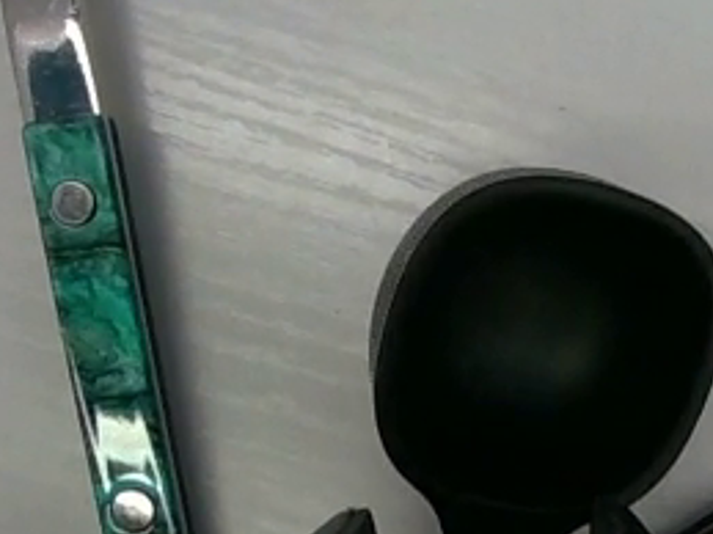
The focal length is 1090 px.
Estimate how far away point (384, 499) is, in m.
0.171
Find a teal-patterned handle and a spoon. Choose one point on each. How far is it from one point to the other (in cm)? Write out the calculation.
Teal-patterned handle: pixel (70, 155), depth ≈ 15.5 cm
Spoon: pixel (549, 342), depth ≈ 14.3 cm
Difference across the image ≈ 7.4 cm
Depth difference = 15.5 − 14.3 = 1.2 cm
Total distance = √(difference across the image² + depth difference²) = √(7.4² + 1.2²) = 7.5 cm
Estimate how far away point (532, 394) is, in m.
0.144
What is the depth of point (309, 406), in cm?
16.9
